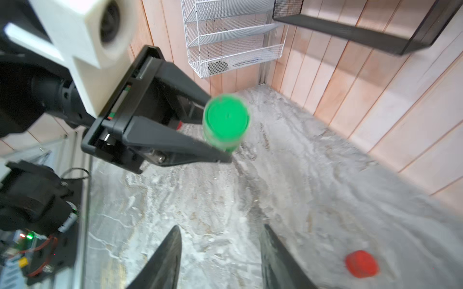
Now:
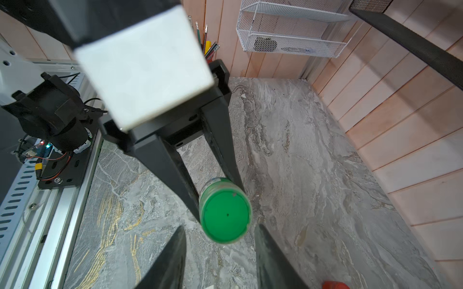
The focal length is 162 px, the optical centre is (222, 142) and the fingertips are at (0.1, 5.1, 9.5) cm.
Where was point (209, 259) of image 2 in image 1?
[230, 285]
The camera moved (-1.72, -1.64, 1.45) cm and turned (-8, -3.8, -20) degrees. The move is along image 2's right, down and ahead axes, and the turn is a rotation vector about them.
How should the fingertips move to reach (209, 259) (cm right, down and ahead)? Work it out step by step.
In image 1: (230, 285)
Lens distortion: small
With the camera's turn undone = (230, 285) rotated by (8, 3.8, 20) degrees = (199, 245)
Disparity in y = 245 - 259 = -14 px
Pixels from centre = 245 - 142 = 103 px
Depth = (focal length * move down - pixels from centre * move ahead) / disparity = (162 * (-1.64) - 103 * 1.45) / (-14) = (-265.68 - 149.35) / (-14) = -415.03 / (-14) = 29.6 cm
Right of the camera ~ -2.2 cm
Down from the camera ~ 20.1 cm
Offset = (right, down, depth) - fingertips = (-2.2, 20.1, 29.6) - (0.1, 5.1, 9.5) = (-2.3, 15.0, 20.1) cm
Between the fingers? no
